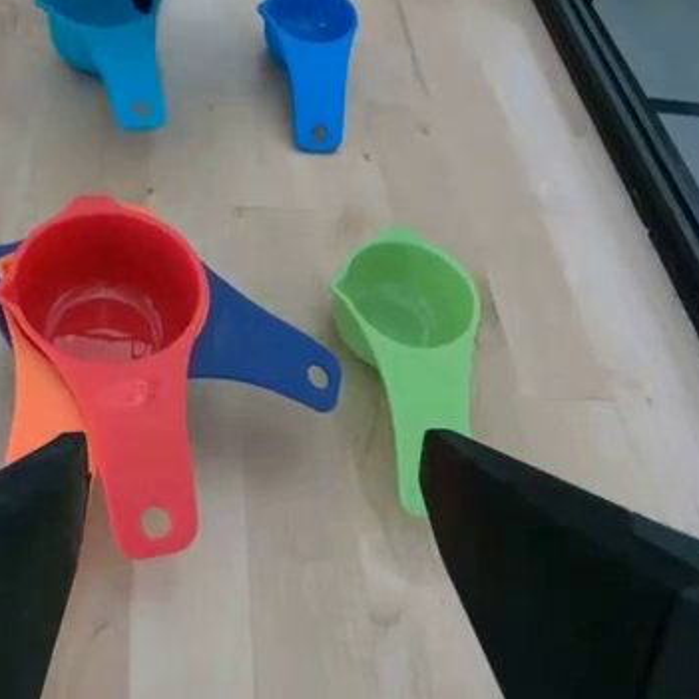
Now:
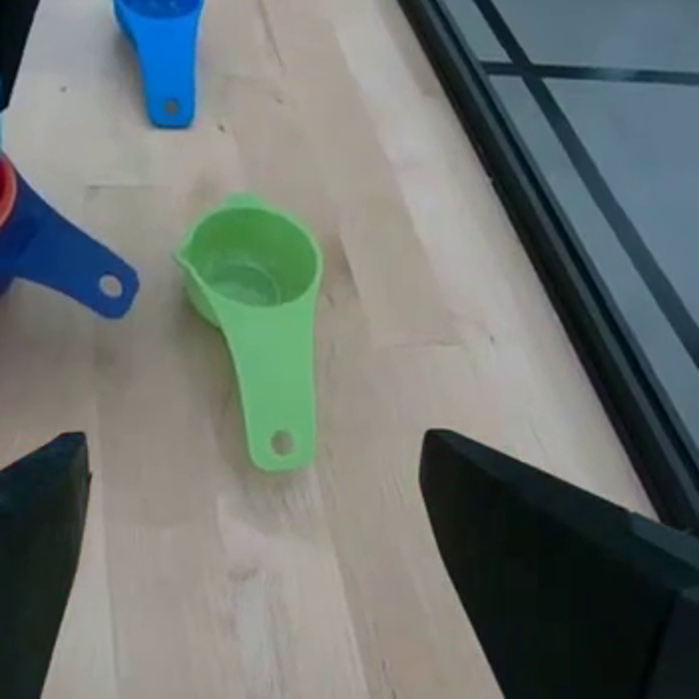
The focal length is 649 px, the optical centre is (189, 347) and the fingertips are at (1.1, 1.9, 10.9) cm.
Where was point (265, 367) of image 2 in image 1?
[422, 411]
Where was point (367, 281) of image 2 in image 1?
[514, 326]
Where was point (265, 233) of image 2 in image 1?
[420, 271]
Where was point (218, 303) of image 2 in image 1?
[374, 340]
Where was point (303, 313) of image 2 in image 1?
[460, 357]
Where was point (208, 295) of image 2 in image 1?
[365, 331]
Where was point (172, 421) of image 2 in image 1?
[317, 456]
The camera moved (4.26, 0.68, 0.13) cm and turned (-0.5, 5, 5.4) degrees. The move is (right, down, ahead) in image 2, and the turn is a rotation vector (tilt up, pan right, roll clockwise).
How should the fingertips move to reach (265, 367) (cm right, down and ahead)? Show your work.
Same point in image 1: (422, 411)
Lens distortion: small
Corrected for the turn = (422, 411) rotated by (0.5, -5, -5.4) degrees = (364, 385)
Shift in x = 364 - 265 = 99 px
Pixels from centre = 364 - 189 = 175 px
Depth = (focal length * move right - pixels from centre * move ahead) / shift = (649 * 4.26 - 175 * 0.13) / 99 = (2764.74 - 22.75) / 99 = 2741.99 / 99 = 27.7 cm
Right of the camera = (x - centre x) * depth / focal length = (265 - 189) * 27.7 / 649 = 3.2 cm
Down from the camera = (y - centre y) * depth / focal length = (367 - 347) * 27.7 / 649 = 0.9 cm
Offset = (right, down, depth) - fingertips = (3.2, 0.9, 27.7) - (1.1, 1.9, 10.9) = (2.1, -1.0, 16.8) cm
If I closed now, would that point be between the fingertips? no
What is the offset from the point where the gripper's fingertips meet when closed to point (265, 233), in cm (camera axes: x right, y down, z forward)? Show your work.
Same point in image 1: (420, 271)
Lens distortion: small
Corrected for the turn = (420, 271) rotated by (0.5, -5, -5.4) degrees = (350, 249)
Shift in x = 350 - 265 = 85 px
Pixels from centre = 350 - 189 = 161 px
Depth = (focal length * move right - pixels from centre * move ahead) / shift = (649 * 4.26 - 161 * 0.13) / 85 = (2764.74 - 20.93) / 85 = 2743.81 / 85 = 32.3 cm
Right of the camera = (x - centre x) * depth / focal length = (265 - 189) * 32.3 / 649 = 3.8 cm
Down from the camera = (y - centre y) * depth / focal length = (233 - 347) * 32.3 / 649 = -5.7 cm
Offset = (right, down, depth) - fingertips = (3.8, -5.7, 32.3) - (1.1, 1.9, 10.9) = (2.7, -7.6, 21.4) cm
If I closed now, would that point be between the fingertips? no
